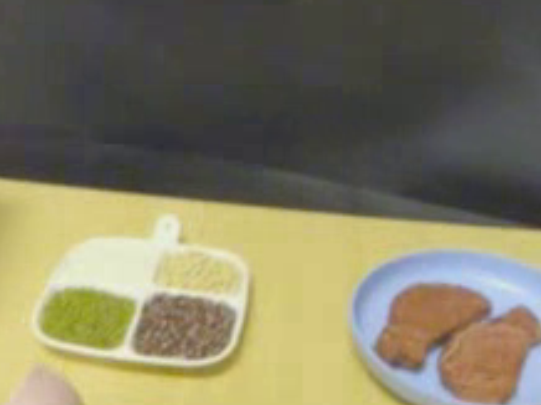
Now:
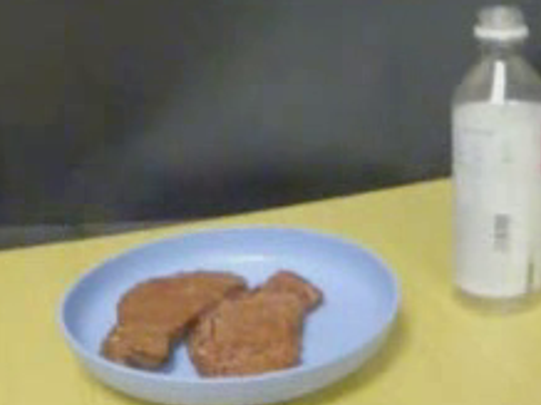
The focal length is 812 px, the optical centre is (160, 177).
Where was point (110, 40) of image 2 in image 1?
[431, 49]
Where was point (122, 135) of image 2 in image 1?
[418, 129]
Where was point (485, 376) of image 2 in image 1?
out of view
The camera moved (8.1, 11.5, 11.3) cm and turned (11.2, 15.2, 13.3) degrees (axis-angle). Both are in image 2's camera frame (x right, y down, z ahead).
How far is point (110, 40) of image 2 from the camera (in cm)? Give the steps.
Match in image 1: (431, 49)
Lens distortion: too large to triangulate
Depth ≈ 71.1 cm
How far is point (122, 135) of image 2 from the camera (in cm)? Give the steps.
Match in image 1: (418, 129)
Lens distortion: too large to triangulate
Depth ≈ 73.9 cm
